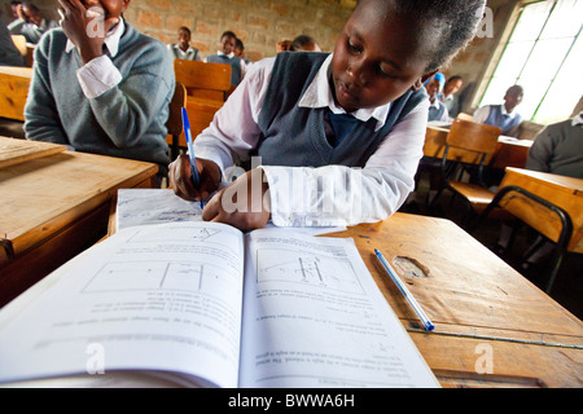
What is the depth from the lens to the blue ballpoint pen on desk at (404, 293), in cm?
38.3
